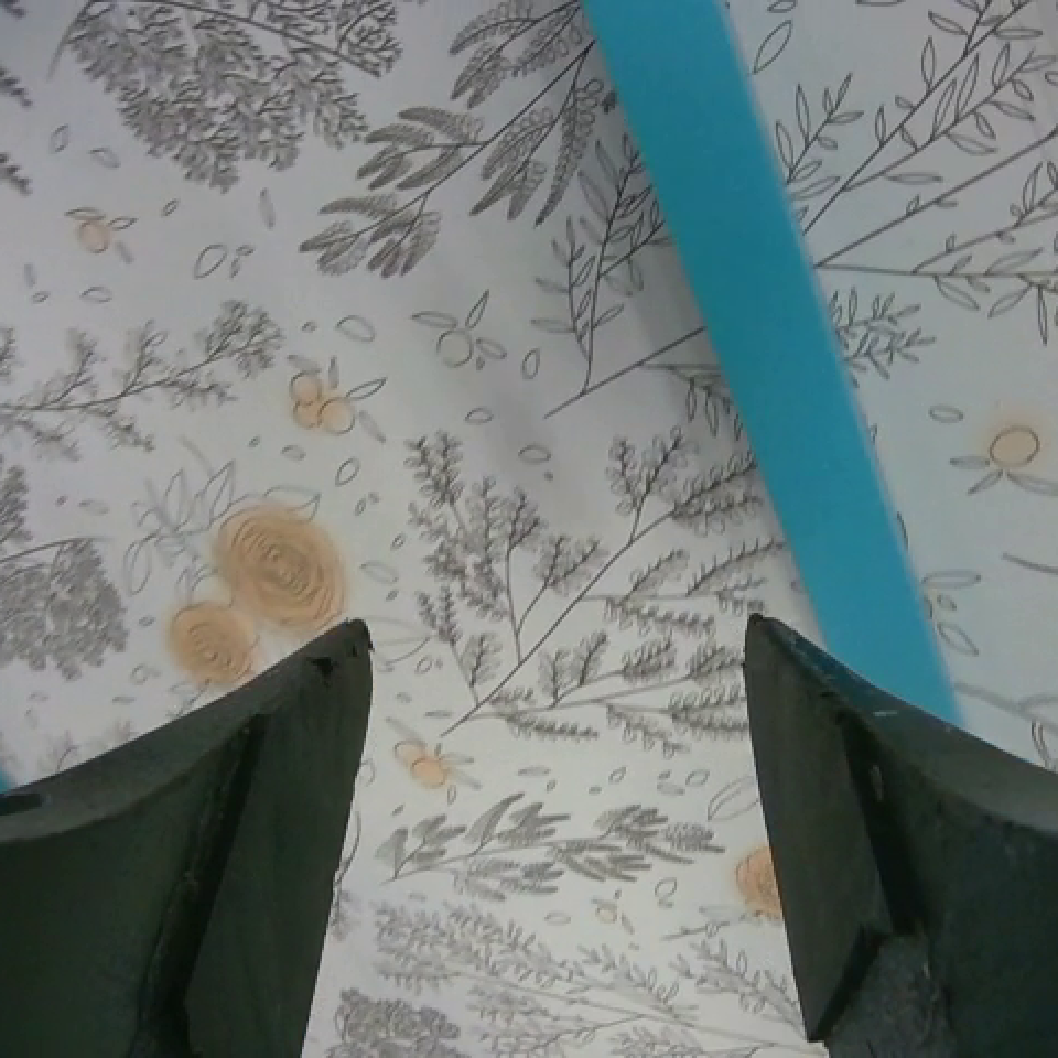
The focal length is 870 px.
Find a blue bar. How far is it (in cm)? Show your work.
Pixel: (677, 67)
Endpoints: (725, 378), (834, 337)
Size in pixels = √((834 − 725)² + (378 − 337)²) = 116 px
Real size ≈ 2.2 cm
Distance = focal length × real size / size in pixels = 870 × 2.2 / 116 = 16.5 cm
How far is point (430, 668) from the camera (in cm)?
23.2
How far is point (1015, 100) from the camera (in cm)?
14.3
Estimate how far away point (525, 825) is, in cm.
24.7
